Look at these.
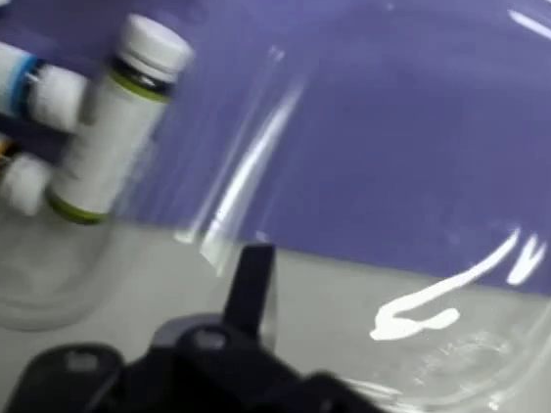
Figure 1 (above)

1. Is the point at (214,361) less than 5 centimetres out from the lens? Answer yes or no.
No.
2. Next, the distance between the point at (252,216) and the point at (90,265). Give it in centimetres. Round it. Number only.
7
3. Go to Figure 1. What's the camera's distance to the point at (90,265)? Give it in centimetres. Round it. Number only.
31
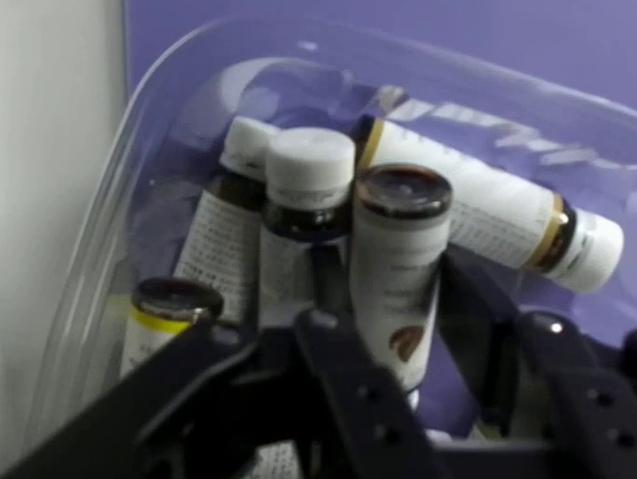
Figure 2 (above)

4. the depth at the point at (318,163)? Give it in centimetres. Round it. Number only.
16
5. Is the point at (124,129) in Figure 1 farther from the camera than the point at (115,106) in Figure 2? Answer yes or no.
Yes.
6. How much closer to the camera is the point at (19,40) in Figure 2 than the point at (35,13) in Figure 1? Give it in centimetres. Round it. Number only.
8
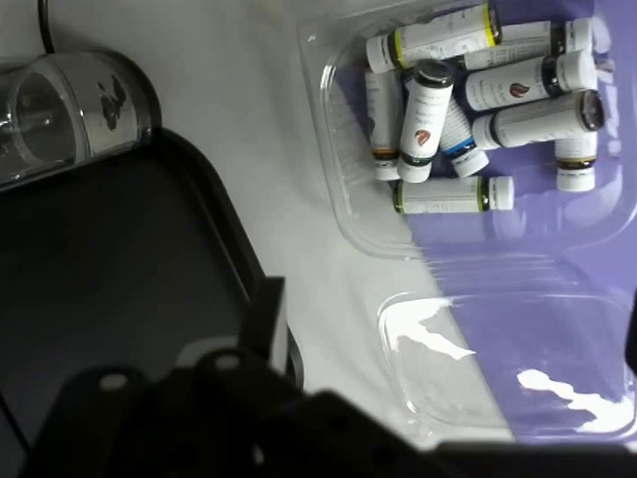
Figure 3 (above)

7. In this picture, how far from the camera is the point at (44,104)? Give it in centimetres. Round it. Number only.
43
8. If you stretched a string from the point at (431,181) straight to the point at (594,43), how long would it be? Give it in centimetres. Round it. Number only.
13
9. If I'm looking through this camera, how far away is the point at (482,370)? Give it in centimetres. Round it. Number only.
48
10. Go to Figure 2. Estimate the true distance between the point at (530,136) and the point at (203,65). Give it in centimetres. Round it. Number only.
10
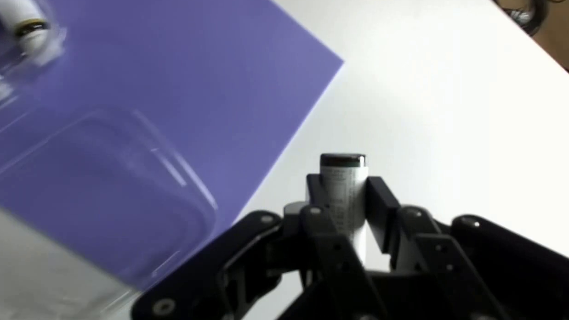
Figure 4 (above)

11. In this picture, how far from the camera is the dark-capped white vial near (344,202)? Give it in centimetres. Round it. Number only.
15
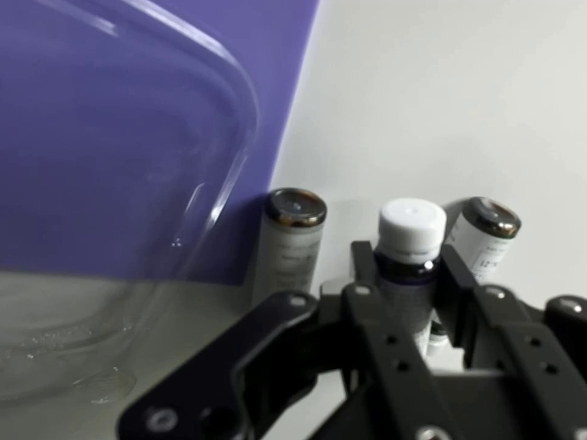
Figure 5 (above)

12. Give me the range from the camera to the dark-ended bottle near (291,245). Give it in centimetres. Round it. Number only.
17
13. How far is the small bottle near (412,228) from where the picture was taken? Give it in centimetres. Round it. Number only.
15
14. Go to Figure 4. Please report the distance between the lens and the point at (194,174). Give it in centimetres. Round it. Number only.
29
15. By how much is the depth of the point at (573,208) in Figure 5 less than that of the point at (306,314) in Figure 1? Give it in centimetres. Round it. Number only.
10
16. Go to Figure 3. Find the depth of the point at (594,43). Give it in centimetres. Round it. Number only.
37
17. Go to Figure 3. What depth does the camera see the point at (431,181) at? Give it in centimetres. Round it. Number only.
43
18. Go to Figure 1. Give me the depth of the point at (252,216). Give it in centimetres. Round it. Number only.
29
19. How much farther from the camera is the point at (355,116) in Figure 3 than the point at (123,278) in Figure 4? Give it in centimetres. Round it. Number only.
17
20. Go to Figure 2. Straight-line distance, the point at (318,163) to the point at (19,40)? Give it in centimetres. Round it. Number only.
11
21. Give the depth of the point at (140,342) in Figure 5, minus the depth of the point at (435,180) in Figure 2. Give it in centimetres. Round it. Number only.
5
